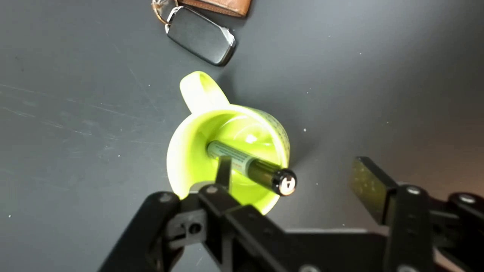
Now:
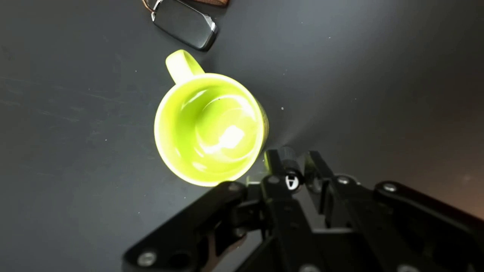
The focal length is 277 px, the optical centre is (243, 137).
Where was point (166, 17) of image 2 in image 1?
[180, 29]
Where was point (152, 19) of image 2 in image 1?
[166, 31]
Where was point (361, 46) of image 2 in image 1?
[398, 63]
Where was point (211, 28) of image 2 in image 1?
[229, 43]
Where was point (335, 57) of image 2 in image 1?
[367, 75]
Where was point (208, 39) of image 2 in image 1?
[225, 54]
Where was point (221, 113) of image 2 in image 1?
[239, 134]
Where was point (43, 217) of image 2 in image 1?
[58, 230]
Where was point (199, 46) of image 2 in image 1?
[216, 61]
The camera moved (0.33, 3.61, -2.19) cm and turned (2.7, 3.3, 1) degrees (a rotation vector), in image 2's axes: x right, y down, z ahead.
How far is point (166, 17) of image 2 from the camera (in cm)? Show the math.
In image 1: (180, 29)
Lens distortion: small
Corrected for the turn = (180, 29) rotated by (-2.7, -3.3, -1) degrees = (162, 44)
Disparity in y = 44 − 17 = 27 px
Pixels from centre = 44 − 137 = -93 px
Depth = (focal length × move down − pixels from centre × move ahead) ÷ disparity = (277 × 3.61 − (-93) × (-2.19)) ÷ 27 = (999.97 − 203.67) ÷ 27 = 796.3 ÷ 27 = 29.5 cm
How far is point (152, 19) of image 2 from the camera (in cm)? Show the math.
In image 1: (166, 31)
Lens distortion: small
Corrected for the turn = (166, 31) rotated by (-2.7, -3.3, -1) degrees = (148, 45)
Disparity in y = 45 − 19 = 26 px
Pixels from centre = 45 − 137 = -92 px
Depth = (focal length × move down − pixels from centre × move ahead) ÷ disparity = (277 × 3.61 − (-92) × (-2.19)) ÷ 26 = (999.97 − 201.48) ÷ 26 = 798.49 ÷ 26 = 30.7 cm
